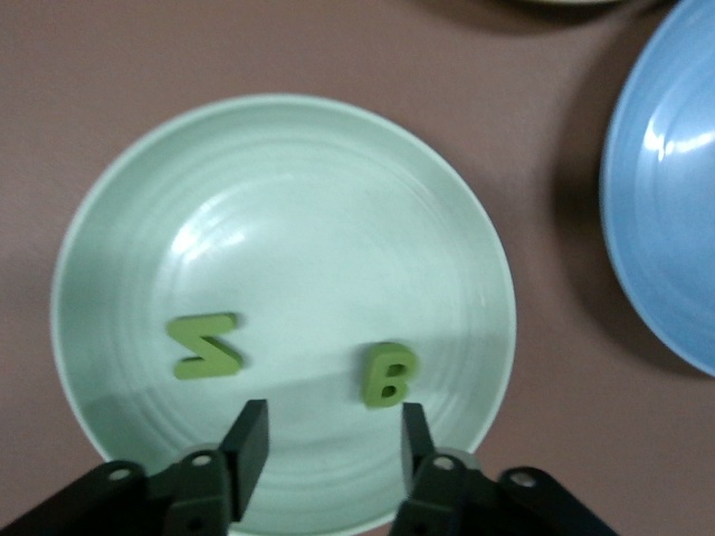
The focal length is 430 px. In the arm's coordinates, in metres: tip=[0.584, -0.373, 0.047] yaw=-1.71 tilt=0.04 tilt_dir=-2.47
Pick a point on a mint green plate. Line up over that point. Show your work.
Mint green plate: pixel (296, 214)
Where the gripper would land: (336, 387)
Offset right in the picture ≈ -0.016 m
Offset up in the picture ≈ 0.085 m
Picture right, in the arm's axes = (cos(yaw), sin(yaw)) = (cos(-1.71), sin(-1.71)) = (-0.139, -0.990)
Picture up, in the arm's axes = (-sin(yaw), cos(yaw)) = (0.990, -0.139)
Move = offset right × picture right + offset up × picture up = -0.016 × (-0.139, -0.990) + 0.085 × (0.990, -0.139) = (0.086, 0.004) m
New position = tip + move = (0.584, -0.373) + (0.086, 0.004) = (0.670, -0.369) m
Distance to move = √(0.086² + 0.004²) = 0.086 m
Already lined up (within 0.02 m)? 0.086 ≥ 0.02, so no
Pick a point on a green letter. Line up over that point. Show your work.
Green letter: pixel (217, 360)
Where the gripper would land: (336, 387)
Offset right in the picture ≈ -0.056 m
Offset up in the picture ≈ 0.017 m
Picture right, in the arm's axes = (cos(yaw), sin(yaw)) = (cos(-1.71), sin(-1.71)) = (-0.139, -0.990)
Picture up, in the arm's axes = (-sin(yaw), cos(yaw)) = (0.990, -0.139)
Move = offset right × picture right + offset up × picture up = -0.056 × (-0.139, -0.990) + 0.017 × (0.990, -0.139) = (0.025, 0.053) m
New position = tip + move = (0.584, -0.373) + (0.025, 0.053) = (0.609, -0.320) m
Distance to move = √(0.025² + 0.053²) = 0.059 m
Already lined up (within 0.02 m)? 0.059 ≥ 0.02, so no
